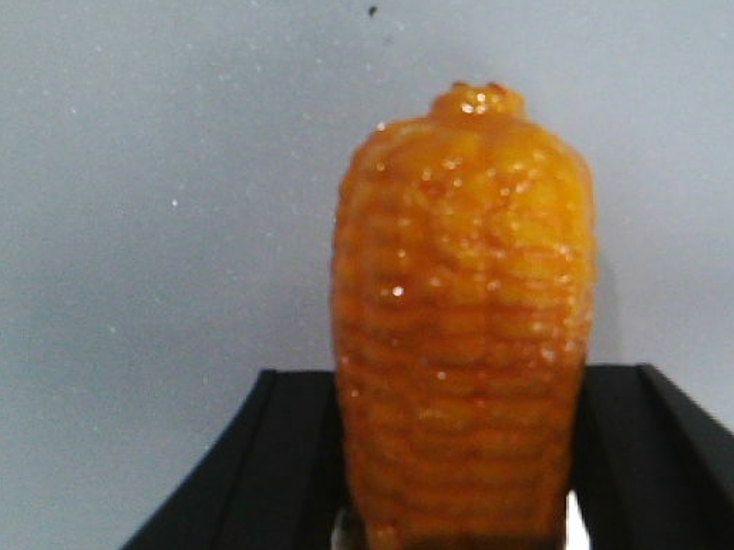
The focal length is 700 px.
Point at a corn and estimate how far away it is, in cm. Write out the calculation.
Location: (465, 269)
Endpoints: (333, 336), (588, 336)
Span in pixels = 588 - 333 = 255 px
Actual span ≈ 3.8 cm
Distance = focal length · actual span / span in pixels = 700 · 3.8 / 255 = 10.4 cm
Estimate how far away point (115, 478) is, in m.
0.151
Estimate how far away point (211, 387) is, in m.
0.150
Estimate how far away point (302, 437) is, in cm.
9.6
